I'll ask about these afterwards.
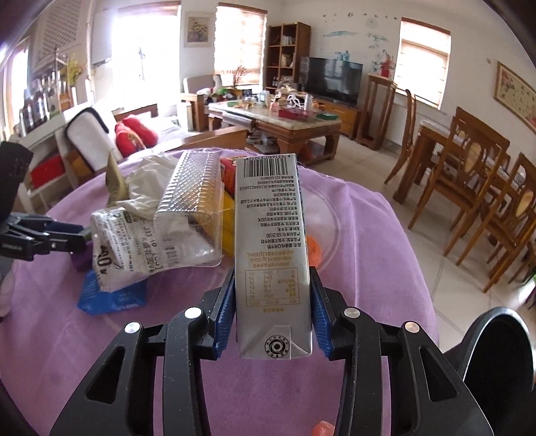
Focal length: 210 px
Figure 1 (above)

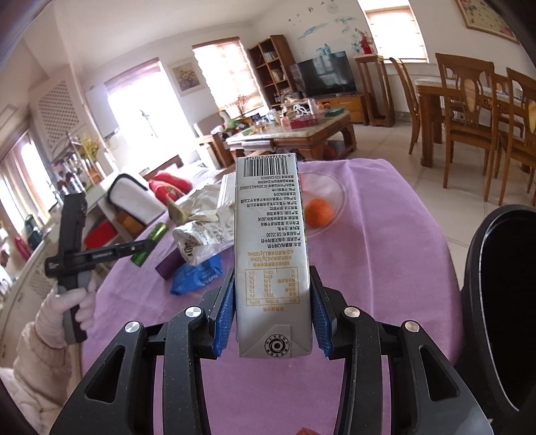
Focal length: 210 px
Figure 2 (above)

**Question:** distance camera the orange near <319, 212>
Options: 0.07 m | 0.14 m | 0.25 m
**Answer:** 0.25 m

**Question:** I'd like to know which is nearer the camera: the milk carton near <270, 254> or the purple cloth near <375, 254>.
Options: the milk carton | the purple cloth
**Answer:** the milk carton

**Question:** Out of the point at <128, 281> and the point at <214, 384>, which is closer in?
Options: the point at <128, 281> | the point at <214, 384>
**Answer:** the point at <214, 384>

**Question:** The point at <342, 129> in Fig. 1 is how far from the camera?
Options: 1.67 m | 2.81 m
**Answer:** 2.81 m

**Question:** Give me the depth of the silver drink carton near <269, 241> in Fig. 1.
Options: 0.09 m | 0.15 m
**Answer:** 0.09 m

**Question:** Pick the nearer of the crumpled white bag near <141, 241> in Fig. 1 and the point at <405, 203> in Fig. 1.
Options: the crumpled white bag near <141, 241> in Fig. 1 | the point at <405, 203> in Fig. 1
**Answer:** the crumpled white bag near <141, 241> in Fig. 1

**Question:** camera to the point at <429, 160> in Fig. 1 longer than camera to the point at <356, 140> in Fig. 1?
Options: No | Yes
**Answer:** No

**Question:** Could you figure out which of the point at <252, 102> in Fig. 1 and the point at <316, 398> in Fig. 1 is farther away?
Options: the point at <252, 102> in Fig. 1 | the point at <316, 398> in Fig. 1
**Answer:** the point at <252, 102> in Fig. 1

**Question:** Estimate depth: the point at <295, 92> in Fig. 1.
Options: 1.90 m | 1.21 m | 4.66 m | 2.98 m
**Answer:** 1.90 m

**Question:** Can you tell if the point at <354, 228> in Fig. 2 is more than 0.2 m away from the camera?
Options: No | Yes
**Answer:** Yes

